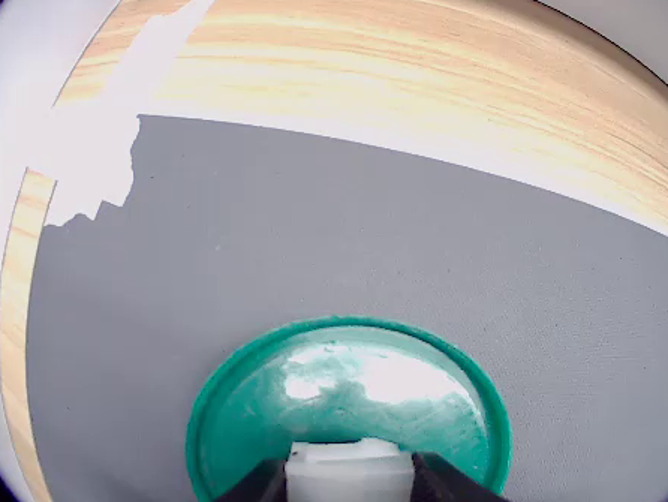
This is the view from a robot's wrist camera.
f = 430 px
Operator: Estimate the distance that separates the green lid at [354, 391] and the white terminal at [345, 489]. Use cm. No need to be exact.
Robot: 3cm
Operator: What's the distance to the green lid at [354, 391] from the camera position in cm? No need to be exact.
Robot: 10cm
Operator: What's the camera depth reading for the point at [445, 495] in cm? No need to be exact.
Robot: 6cm
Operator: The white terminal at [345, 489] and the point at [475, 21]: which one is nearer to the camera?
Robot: The white terminal at [345, 489]
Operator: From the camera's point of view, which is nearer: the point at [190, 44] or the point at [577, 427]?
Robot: The point at [577, 427]
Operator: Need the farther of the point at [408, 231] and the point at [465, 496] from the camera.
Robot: The point at [408, 231]
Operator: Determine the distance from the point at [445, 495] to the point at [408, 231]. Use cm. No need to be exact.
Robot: 7cm
